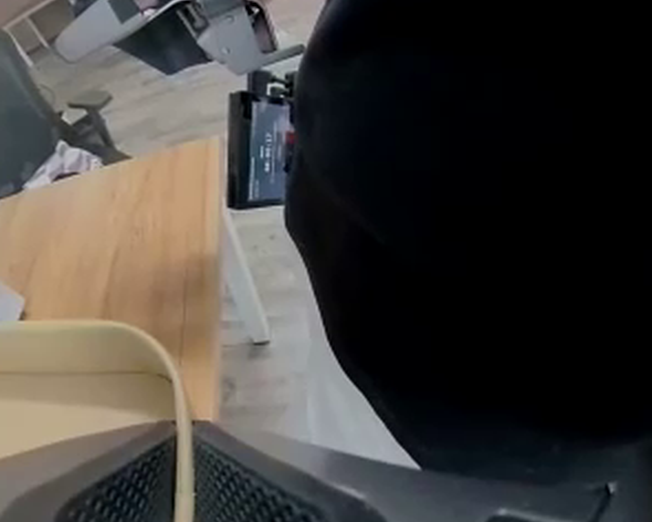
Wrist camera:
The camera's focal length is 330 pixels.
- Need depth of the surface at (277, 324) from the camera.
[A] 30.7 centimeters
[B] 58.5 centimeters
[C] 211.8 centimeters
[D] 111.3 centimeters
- [D]
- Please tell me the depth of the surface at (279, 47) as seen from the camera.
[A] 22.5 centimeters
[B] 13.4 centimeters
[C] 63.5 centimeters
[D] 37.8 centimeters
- [A]
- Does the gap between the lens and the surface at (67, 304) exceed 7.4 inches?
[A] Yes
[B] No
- [A]
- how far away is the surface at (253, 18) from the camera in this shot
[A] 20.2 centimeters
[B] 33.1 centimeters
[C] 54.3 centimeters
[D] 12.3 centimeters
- [A]
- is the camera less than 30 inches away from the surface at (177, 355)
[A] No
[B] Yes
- [B]
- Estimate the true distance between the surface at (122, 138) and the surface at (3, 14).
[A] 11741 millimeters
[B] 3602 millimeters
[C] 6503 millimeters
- [B]
